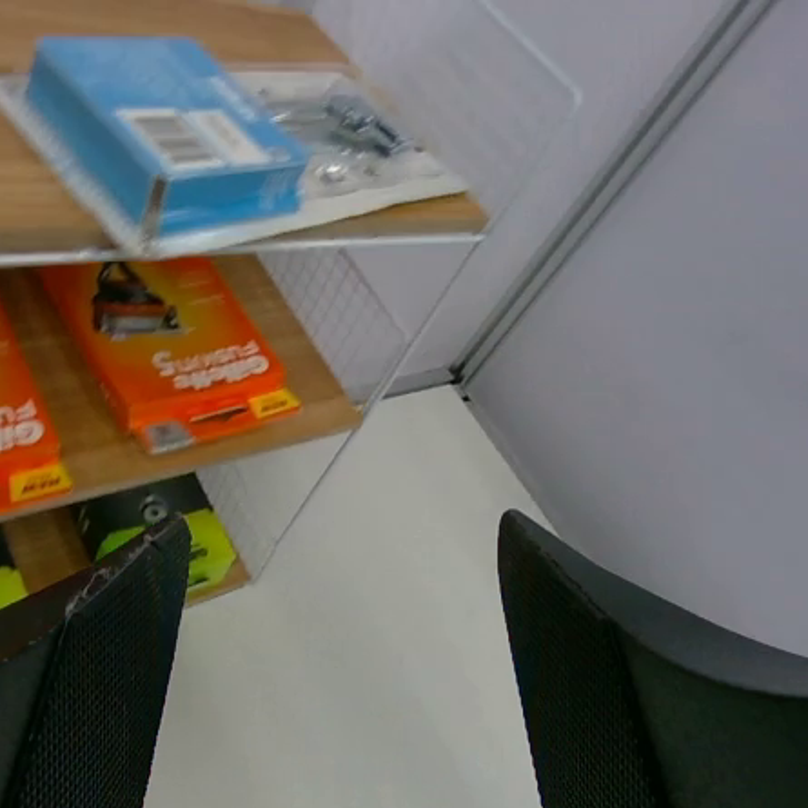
Query: What's the fingertip-to-target distance if the target is the blue pack? Use a full sentence.
Result: The distance from the fingertips to the blue pack is 153 mm.
